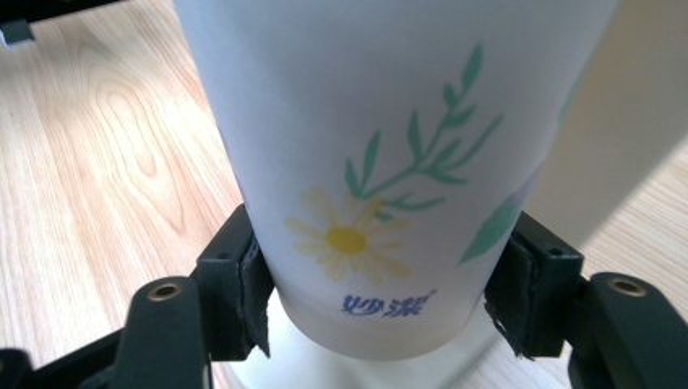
nearer to lens (the lowest cup at (382, 177) / the spot at (75, 315)):
The lowest cup at (382, 177).
camera range to the spot at (117, 312):
15 cm.
estimated depth of the spot at (570, 261):
7 cm.
depth to the spot at (422, 336):
8 cm.
camera-to-spot at (542, 310) distance:
7 cm.
